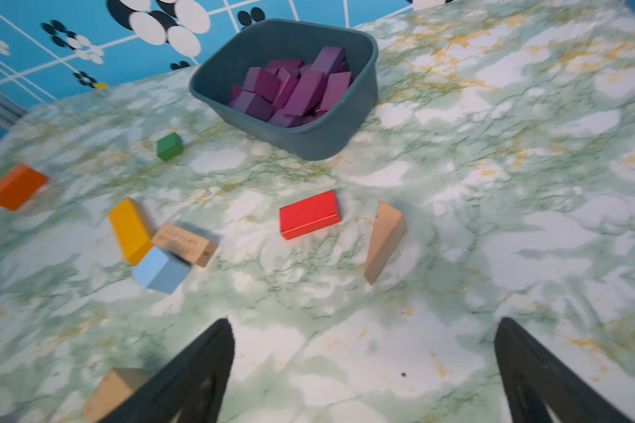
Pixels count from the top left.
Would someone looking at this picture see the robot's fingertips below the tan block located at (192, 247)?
yes
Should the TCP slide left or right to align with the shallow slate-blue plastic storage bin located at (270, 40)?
left
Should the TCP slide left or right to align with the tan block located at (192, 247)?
left
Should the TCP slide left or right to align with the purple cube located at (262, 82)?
left
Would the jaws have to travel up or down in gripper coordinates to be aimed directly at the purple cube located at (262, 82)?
up
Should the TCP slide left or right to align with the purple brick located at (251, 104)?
left
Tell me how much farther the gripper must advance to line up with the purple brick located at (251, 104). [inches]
9.9 inches
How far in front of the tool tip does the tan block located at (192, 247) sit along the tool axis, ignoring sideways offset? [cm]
15.9 centimetres
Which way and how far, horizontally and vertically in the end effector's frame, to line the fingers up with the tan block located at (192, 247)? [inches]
left by 6.9 inches and down by 3.9 inches
